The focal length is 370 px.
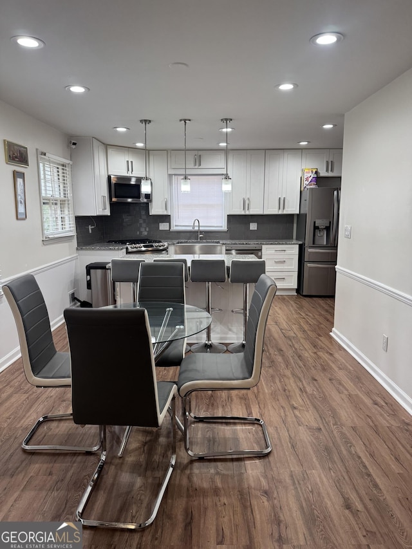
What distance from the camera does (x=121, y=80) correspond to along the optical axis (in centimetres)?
289

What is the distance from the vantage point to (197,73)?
273 cm

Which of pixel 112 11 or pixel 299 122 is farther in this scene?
pixel 299 122

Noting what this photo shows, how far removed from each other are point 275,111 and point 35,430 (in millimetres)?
3481

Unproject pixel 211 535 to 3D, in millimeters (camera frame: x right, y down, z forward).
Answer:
(24, 1156, 1649)

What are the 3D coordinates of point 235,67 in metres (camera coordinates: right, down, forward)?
(0.21, -1.45, 2.61)

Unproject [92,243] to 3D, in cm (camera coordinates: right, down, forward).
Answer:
(-184, -50, 603)

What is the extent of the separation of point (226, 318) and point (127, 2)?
3.00m

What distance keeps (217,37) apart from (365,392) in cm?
272

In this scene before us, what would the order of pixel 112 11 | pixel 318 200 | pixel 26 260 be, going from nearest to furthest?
pixel 112 11 → pixel 26 260 → pixel 318 200

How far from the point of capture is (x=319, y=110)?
3.72 metres

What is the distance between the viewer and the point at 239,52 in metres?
2.38

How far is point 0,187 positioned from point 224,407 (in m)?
2.74

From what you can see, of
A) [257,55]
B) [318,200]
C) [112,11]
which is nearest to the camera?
[112,11]

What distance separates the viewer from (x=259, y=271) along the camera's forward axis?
3615 millimetres

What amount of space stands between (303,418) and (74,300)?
372 centimetres

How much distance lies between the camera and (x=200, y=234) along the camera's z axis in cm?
670

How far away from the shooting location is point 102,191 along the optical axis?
5598 millimetres

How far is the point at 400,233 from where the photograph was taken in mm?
2863

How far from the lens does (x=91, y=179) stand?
5.30 m

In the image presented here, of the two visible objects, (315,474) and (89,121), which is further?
(89,121)

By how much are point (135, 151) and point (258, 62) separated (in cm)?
391

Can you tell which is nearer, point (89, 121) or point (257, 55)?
point (257, 55)
